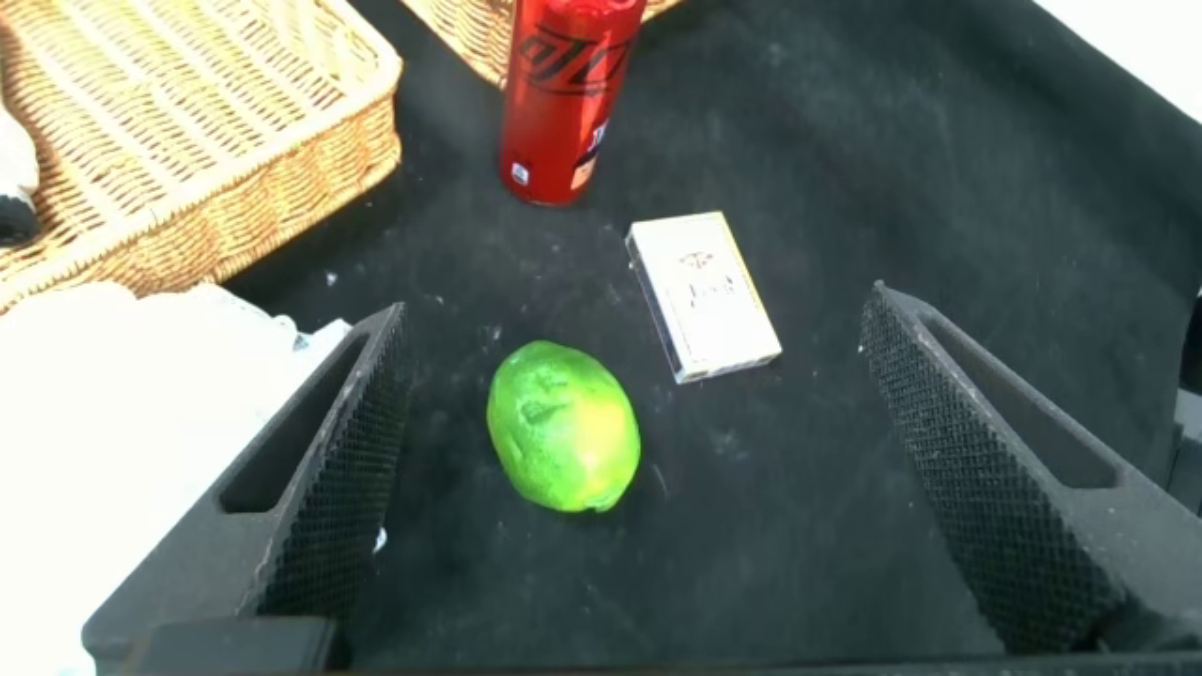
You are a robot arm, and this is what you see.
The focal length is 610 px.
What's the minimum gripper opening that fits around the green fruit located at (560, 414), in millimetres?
about 71 millimetres

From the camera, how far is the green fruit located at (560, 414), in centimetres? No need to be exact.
about 26 centimetres

